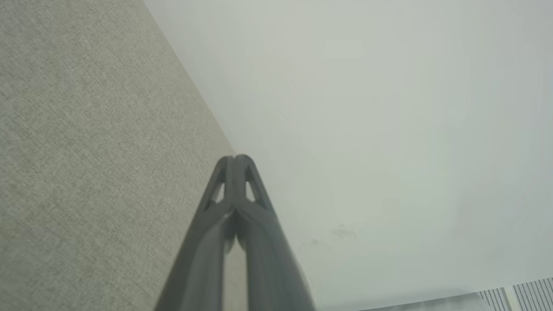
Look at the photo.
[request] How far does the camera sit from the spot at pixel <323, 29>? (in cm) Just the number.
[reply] 56.2
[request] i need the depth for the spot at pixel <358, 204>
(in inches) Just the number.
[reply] 33.1
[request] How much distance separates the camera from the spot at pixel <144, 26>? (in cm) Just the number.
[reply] 31.1
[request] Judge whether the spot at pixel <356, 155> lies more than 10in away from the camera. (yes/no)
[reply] yes
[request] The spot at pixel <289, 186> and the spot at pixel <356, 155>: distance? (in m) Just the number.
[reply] 0.190
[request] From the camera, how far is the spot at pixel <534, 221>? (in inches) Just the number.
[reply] 35.5
